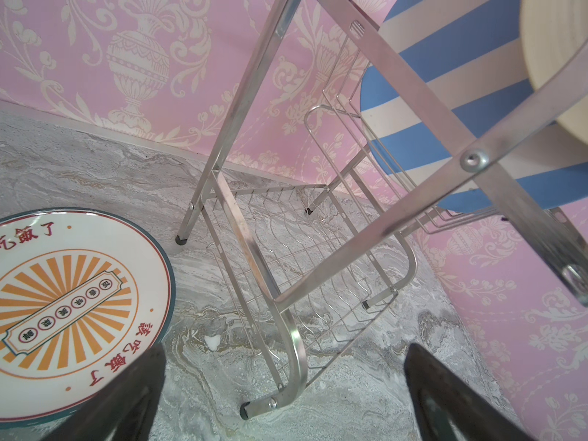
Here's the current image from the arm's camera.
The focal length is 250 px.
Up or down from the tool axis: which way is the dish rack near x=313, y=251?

Down

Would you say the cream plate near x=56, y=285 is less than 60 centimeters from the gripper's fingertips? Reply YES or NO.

YES

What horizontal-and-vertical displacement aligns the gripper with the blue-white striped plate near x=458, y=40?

13.8 centimeters right / 11.7 centimeters up

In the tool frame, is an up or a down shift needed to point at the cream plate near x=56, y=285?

Down

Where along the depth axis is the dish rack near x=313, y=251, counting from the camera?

Approx. 52.8 centimeters

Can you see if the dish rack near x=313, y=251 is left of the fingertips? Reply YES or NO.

NO

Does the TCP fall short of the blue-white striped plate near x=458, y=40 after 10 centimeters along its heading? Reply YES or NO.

YES

